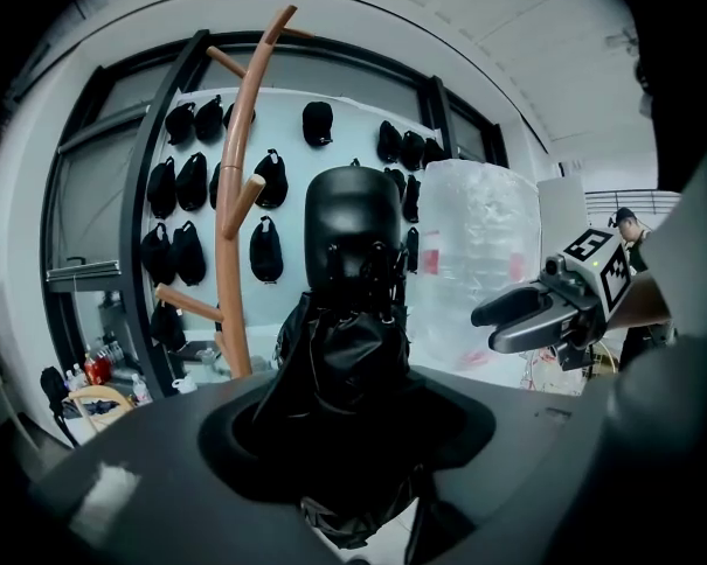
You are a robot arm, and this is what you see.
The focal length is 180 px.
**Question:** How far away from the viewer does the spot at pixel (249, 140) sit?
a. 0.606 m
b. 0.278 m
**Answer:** a

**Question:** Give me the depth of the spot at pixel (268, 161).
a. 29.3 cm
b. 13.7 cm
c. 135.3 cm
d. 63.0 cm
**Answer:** d

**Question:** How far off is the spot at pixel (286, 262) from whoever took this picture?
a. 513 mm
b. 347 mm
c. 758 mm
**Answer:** c

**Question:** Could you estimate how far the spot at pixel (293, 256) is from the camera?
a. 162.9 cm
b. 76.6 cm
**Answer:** b

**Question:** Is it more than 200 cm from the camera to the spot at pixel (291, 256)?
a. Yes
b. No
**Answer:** b

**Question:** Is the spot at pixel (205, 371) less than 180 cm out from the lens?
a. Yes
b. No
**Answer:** a

